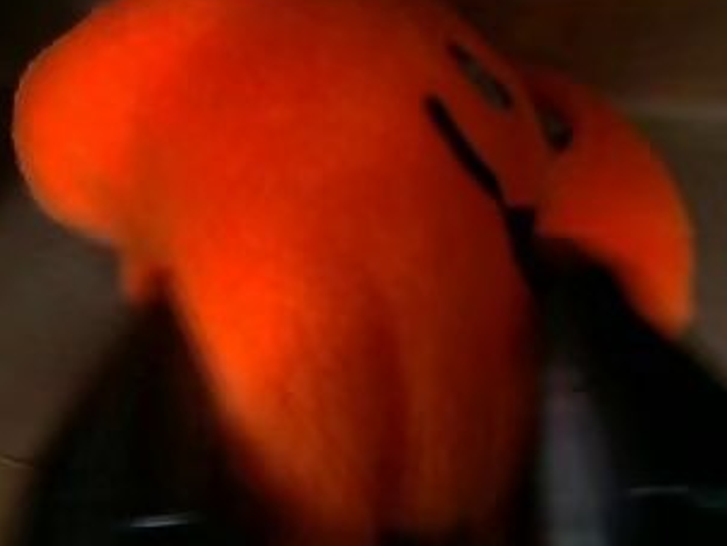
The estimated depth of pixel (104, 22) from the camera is 109 mm.
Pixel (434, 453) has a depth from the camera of 80 mm.
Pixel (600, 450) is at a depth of 78 mm.
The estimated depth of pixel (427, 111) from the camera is 93 mm.
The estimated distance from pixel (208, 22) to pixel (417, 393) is 45 mm.
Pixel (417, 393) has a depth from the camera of 80 mm.
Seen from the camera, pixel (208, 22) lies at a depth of 98 mm.
